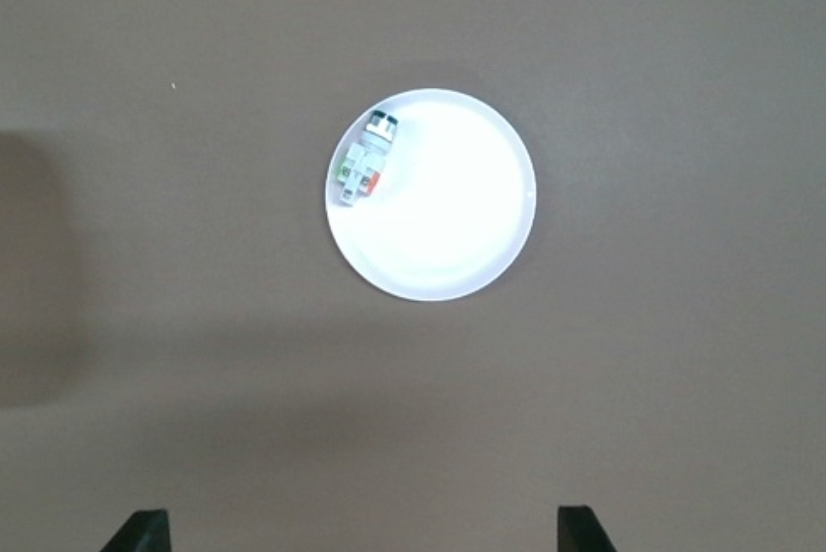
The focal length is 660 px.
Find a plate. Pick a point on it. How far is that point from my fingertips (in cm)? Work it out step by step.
Where the fingertips would meet: pixel (364, 520), depth ≈ 16.4 cm
Plate: pixel (443, 223), depth ≈ 59.2 cm
Ahead = object depth - fingertip depth = 59.2 - 16.4 = 42.8 cm
Right of the fingertips ≈ 4.3 cm
Down from the fingertips ≈ -11.2 cm
Total distance = sqrt(ahead^2 + right^2 + down^2) = sqrt(42.8^2 + 4.3^2 + (-11.2)^2) = 44.4 cm
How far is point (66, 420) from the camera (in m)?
0.621
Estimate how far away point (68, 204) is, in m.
0.602
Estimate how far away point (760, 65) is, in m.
0.574
